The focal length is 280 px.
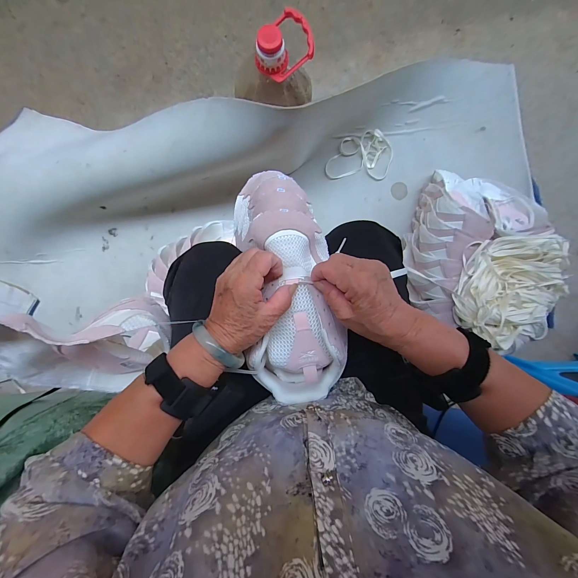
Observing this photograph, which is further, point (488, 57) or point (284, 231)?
point (488, 57)

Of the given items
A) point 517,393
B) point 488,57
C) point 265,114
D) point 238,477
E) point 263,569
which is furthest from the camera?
point 488,57

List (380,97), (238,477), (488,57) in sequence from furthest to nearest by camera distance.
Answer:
1. (488,57)
2. (380,97)
3. (238,477)

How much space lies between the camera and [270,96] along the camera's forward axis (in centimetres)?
53.2

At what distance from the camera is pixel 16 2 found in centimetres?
82.9

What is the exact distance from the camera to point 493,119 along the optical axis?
2.646 ft

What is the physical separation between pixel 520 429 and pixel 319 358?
19.3 cm

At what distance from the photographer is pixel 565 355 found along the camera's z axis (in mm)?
808

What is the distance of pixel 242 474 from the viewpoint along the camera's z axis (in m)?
0.21

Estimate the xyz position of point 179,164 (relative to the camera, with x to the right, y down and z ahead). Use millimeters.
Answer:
(-243, -276, 620)

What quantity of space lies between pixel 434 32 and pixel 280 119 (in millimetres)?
652

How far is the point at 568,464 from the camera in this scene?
225mm

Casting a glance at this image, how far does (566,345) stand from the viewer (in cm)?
81.7

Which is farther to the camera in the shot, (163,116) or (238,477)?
(163,116)

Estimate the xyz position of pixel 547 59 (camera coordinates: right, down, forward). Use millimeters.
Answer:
(757, -671, 817)

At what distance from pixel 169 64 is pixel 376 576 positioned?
1130 millimetres

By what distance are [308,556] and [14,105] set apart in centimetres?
125.3

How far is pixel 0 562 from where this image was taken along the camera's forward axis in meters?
0.19

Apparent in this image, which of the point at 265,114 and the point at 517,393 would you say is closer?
the point at 517,393

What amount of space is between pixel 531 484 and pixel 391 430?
0.12 m

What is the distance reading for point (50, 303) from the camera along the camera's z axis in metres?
0.80

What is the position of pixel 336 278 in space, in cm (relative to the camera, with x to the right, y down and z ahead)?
(4.7, -1.0, 27.6)

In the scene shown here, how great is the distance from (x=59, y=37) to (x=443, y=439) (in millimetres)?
1417
